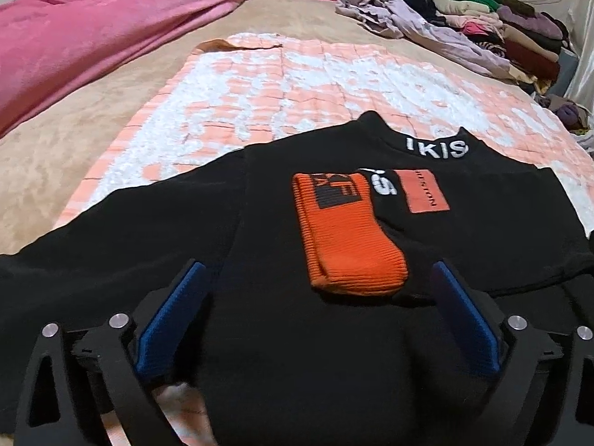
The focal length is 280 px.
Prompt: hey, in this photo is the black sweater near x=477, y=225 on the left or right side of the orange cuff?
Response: right

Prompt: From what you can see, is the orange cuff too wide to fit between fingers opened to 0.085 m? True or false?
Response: False.

